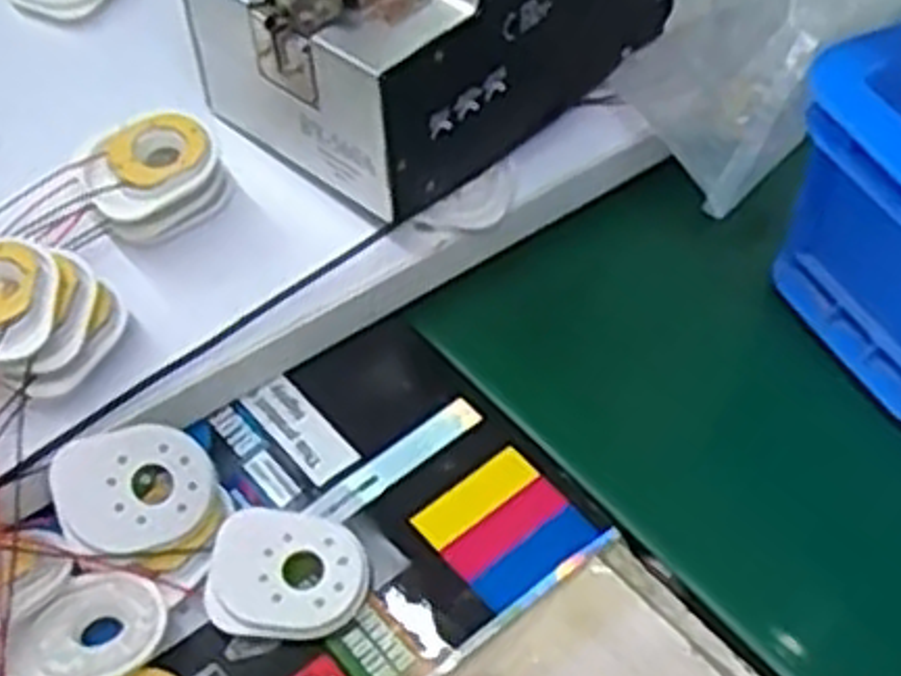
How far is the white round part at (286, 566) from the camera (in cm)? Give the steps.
Opposite edges: (205, 575), (371, 574)
Real span ~ 6.2 cm
Span in pixels = sqrt((371 - 205)**2 + (575 - 574)**2) = 166 px
Focal length ~ 1210 px
Depth = focal length * real span / span in pixels = 1210 * 6.2 / 166 = 45.2 cm
